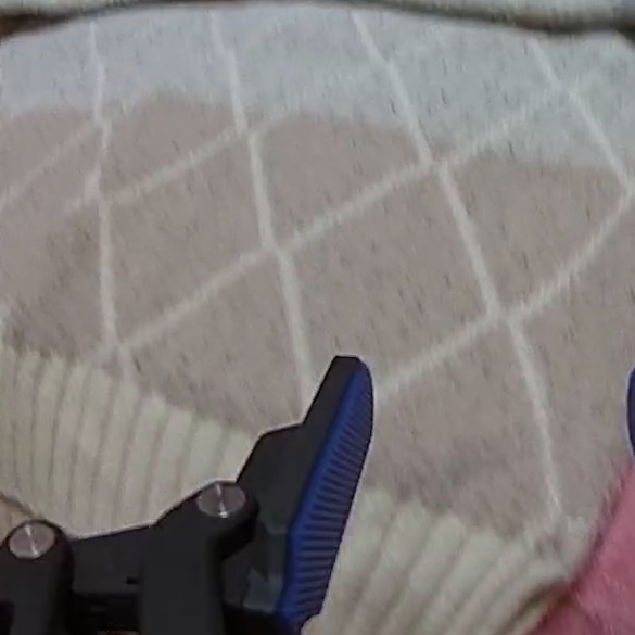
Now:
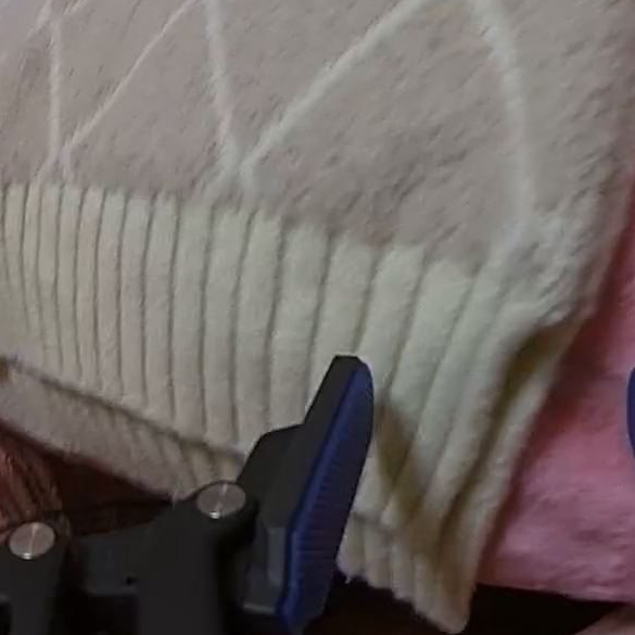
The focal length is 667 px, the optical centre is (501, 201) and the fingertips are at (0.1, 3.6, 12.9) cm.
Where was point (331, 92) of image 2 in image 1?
[406, 391]
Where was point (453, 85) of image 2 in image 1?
[500, 409]
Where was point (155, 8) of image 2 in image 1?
[218, 238]
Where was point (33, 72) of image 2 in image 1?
[81, 250]
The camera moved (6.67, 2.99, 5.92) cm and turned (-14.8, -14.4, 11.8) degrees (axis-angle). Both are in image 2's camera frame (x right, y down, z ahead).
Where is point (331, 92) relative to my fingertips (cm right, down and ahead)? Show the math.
In image 1: (406, 391)
Lens distortion: small
Corrected for the turn = (406, 391) rotated by (14.8, 14.4, -11.8) degrees = (597, 212)
Disparity in x = 597 - 331 = 266 px
Pixels from centre = 597 - 501 = 96 px
Depth = (focal length × move right - pixels from centre × move ahead) / disparity = (667 × 6.67 - 96 × 5.92) / 266 = (4448.89 - 568.32) / 266 = 3880.57 / 266 = 14.6 cm
Right of the camera = (x - centre x) × depth / focal length = (331 - 501) × 14.6 / 667 = -3.7 cm
Down from the camera = (y - centre y) × depth / focal length = (92 - 201) × 14.6 / 667 = -2.4 cm
Offset = (right, down, depth) - fingertips = (-3.7, -2.4, 14.6) - (0.1, 3.6, 12.9) = (-3.8, -6.0, 1.7) cm
If I closed now, would that point be between the fingertips? no
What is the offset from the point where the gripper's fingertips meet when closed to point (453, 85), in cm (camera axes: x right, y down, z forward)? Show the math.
In image 1: (500, 409)
Lens distortion: small
Corrected for the turn = (500, 409) rotated by (14.8, 14.4, -11.8) degrees = (692, 213)
Disparity in x = 692 - 453 = 239 px
Pixels from centre = 692 - 501 = 191 px
Depth = (focal length × move right - pixels from centre × move ahead) / disparity = (667 × 6.67 - 191 × 5.92) / 239 = (4448.89 - 1130.72) / 239 = 3318.17 / 239 = 13.9 cm
Right of the camera = (x - centre x) × depth / focal length = (453 - 501) × 13.9 / 667 = -1.0 cm
Down from the camera = (y - centre y) × depth / focal length = (85 - 201) × 13.9 / 667 = -2.4 cm
Offset = (right, down, depth) - fingertips = (-1.0, -2.4, 13.9) - (0.1, 3.6, 12.9) = (-1.1, -6.0, 1.0) cm
If I closed now, would that point be between the fingertips? no
